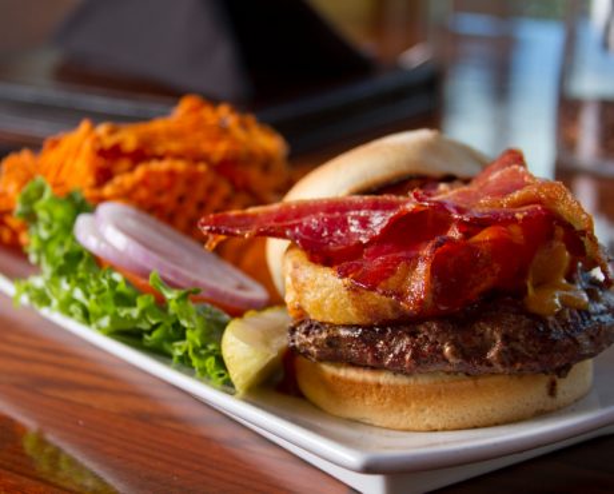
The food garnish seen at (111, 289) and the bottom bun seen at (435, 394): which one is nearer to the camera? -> The bottom bun.
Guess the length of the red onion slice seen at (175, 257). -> 7.9 cm.
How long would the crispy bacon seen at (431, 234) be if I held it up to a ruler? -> 13.2 cm.
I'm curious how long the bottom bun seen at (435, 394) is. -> 9.5 cm.
